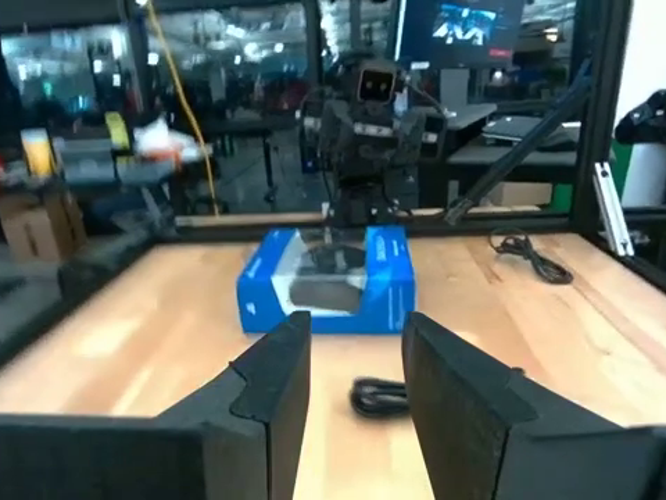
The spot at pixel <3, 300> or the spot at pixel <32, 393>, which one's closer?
spot at pixel <32, 393>
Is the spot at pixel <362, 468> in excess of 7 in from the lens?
yes
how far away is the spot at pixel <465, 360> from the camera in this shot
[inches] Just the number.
3.1
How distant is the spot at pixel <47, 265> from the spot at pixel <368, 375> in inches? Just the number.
134.4
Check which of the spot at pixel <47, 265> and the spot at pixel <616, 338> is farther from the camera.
spot at pixel <47, 265>
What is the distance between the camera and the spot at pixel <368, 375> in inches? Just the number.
15.7
